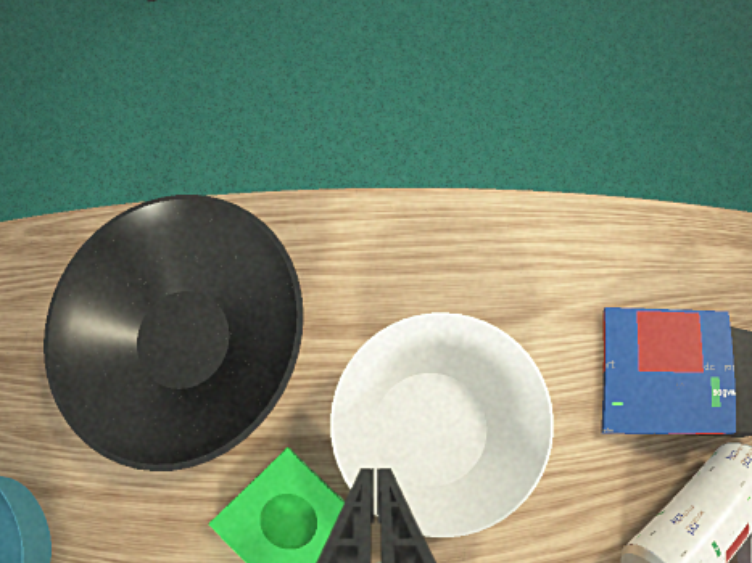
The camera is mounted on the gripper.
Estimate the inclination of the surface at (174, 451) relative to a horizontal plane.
44°

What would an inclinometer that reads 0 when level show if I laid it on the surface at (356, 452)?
63°

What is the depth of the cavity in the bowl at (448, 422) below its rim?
0.048 meters

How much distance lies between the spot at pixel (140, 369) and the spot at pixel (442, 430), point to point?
0.204 meters

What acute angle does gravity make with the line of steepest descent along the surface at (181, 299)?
89°

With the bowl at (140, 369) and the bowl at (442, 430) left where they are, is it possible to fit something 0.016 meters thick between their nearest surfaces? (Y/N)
Y

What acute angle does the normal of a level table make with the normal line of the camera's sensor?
23°

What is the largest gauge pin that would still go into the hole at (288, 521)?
0.034 meters

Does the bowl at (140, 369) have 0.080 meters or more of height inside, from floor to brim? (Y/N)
N

